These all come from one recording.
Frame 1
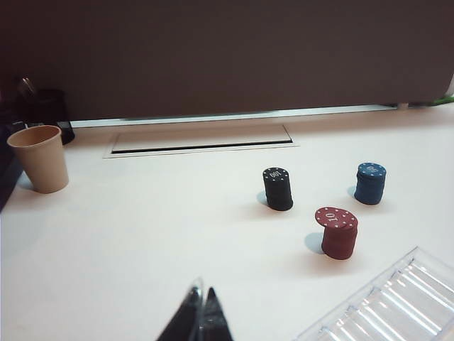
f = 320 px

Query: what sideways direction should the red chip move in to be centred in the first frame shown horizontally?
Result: left
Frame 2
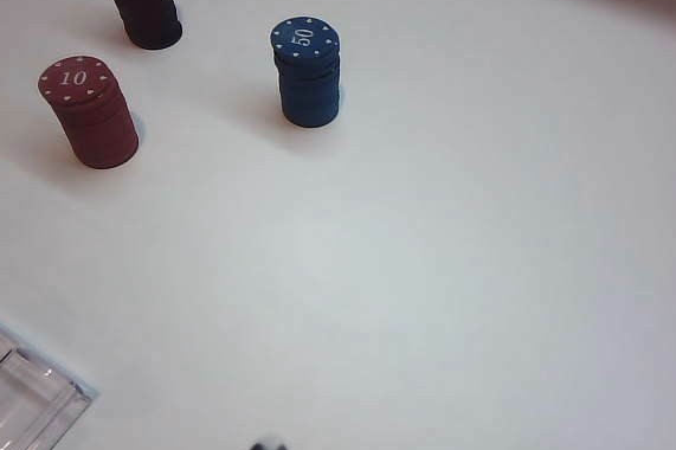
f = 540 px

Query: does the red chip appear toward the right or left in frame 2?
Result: left
